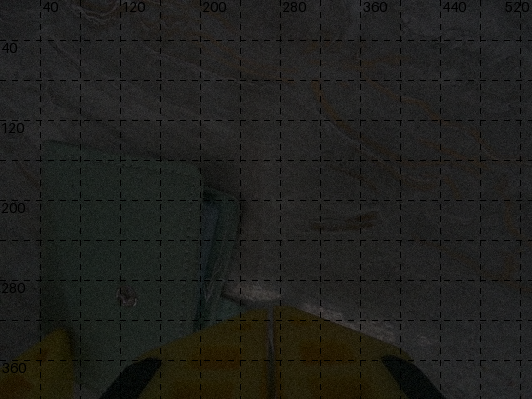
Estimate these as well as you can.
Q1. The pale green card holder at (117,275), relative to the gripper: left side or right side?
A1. left

